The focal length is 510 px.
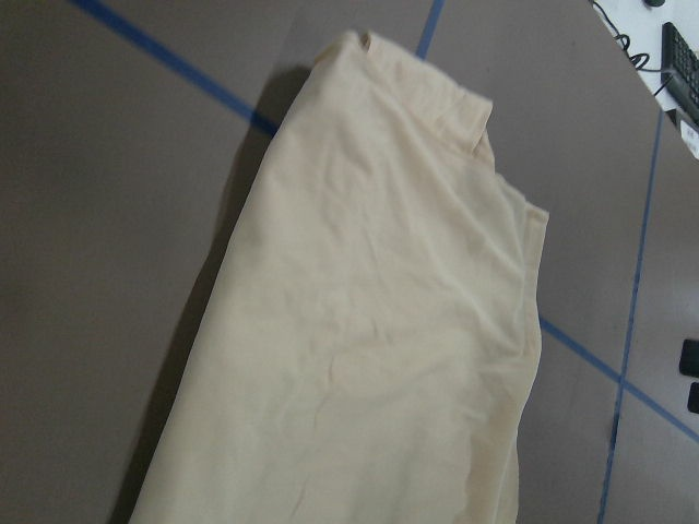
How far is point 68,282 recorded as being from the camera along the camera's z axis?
0.234 m

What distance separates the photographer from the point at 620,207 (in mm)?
586

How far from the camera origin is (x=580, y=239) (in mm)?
523

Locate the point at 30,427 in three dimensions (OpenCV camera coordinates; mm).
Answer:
(-139, 71, 219)

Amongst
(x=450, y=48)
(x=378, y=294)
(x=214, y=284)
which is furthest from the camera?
(x=450, y=48)

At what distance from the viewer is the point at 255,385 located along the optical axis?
27.5cm

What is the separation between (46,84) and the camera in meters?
0.235

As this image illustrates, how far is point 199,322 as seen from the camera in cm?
27.2

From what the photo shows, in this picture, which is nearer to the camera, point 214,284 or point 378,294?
point 214,284

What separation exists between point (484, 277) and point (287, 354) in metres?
0.194

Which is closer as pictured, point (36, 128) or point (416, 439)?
point (36, 128)

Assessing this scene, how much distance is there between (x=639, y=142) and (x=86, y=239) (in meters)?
0.640

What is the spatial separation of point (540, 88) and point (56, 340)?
0.467 m

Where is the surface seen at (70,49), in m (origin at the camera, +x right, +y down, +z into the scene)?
(-0.134, -0.103, 0.243)

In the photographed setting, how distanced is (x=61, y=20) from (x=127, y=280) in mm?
128

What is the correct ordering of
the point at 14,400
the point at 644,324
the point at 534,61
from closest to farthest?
1. the point at 14,400
2. the point at 534,61
3. the point at 644,324

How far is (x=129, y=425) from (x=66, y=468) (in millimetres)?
31

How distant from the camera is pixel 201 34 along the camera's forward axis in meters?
0.285

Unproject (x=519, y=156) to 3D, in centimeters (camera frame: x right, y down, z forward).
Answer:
(15.6, -10.0, 46.9)

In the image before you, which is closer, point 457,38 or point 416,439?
point 416,439

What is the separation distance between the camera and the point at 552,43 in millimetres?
522

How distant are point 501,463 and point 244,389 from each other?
240 millimetres

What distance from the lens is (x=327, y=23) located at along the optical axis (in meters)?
0.344
